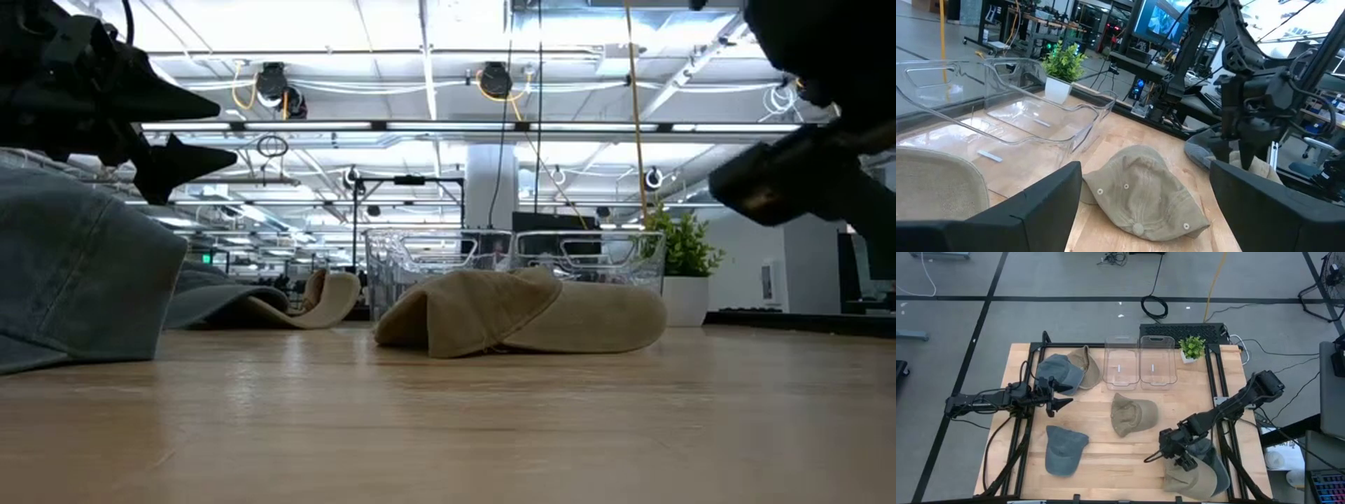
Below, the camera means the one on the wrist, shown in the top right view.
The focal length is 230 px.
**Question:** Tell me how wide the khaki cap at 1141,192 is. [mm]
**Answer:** 139 mm

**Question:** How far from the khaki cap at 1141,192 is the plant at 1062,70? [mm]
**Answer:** 450 mm

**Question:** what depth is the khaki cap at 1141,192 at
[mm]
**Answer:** 320 mm

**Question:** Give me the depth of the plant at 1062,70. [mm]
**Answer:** 637 mm

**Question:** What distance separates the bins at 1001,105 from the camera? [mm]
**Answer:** 486 mm

